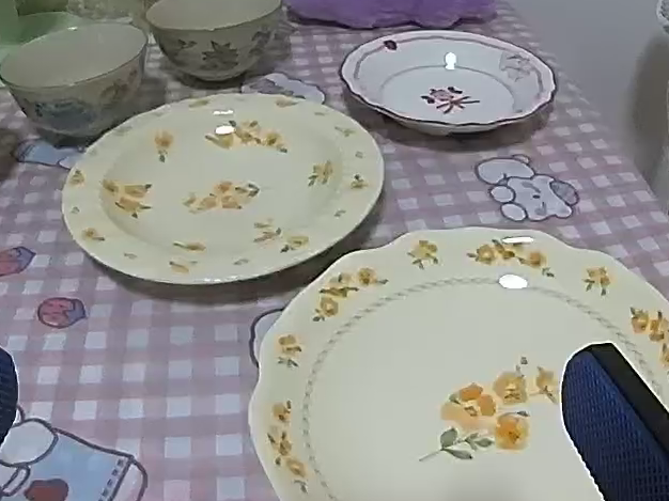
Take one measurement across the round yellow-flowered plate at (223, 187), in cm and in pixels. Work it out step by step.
Real span ≈ 20.3 cm
Edge pixels: (65, 223), (381, 154)
Span in pixels = √((381 - 65)² + (223 - 154)²) = 323 px
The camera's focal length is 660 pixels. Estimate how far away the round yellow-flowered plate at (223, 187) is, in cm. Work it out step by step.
Distance = focal length × real span / span in pixels = 660 × 20.3 / 323 = 41.5 cm
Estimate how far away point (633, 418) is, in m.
0.084
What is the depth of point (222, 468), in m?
0.274
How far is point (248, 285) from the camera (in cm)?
37.7
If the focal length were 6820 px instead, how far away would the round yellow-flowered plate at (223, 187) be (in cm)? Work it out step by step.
Distance = focal length × real span / span in pixels = 6820 × 20.3 / 323 = 428.6 cm
